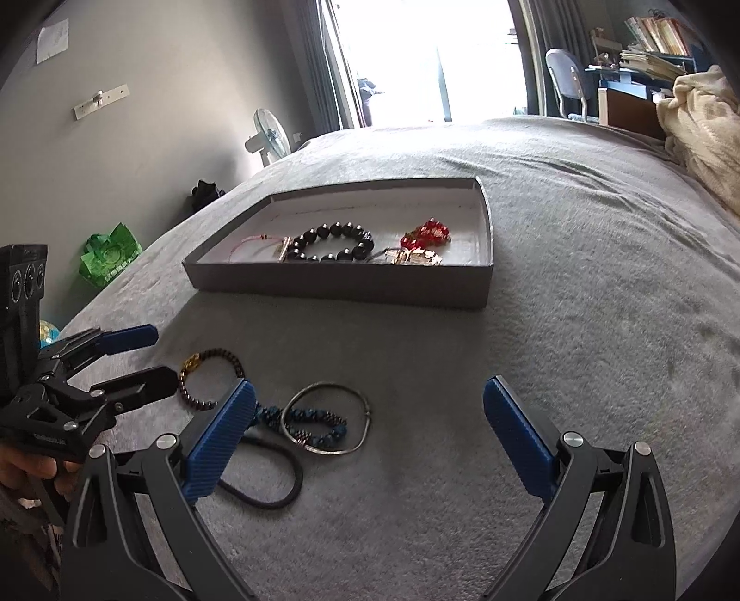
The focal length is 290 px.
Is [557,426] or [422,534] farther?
[557,426]

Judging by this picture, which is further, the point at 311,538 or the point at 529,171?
the point at 529,171

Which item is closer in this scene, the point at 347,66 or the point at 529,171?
the point at 529,171

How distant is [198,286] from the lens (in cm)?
26.9

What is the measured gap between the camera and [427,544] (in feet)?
0.279

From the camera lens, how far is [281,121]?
194.3cm

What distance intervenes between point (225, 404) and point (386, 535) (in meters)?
0.087

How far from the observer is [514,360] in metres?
0.147

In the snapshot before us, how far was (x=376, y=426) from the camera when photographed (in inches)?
5.39

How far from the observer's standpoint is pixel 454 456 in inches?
4.54

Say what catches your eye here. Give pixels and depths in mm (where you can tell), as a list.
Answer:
- black bead bracelet (331,243)
- blue beaded bracelet (310,423)
- grey shallow box (352,285): 202 mm
- black hair tie (268,481)
- green bag (111,254)

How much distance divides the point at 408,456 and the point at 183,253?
1.440 feet

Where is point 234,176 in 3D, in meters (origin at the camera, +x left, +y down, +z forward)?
(0.894, -0.861, 1.644)

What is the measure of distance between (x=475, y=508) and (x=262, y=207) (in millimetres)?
414

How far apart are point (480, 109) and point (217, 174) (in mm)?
2285

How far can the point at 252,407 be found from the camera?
0.340 feet

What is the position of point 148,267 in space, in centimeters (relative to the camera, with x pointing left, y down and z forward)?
(37.9, -6.3, 38.5)

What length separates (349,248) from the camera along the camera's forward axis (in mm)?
278
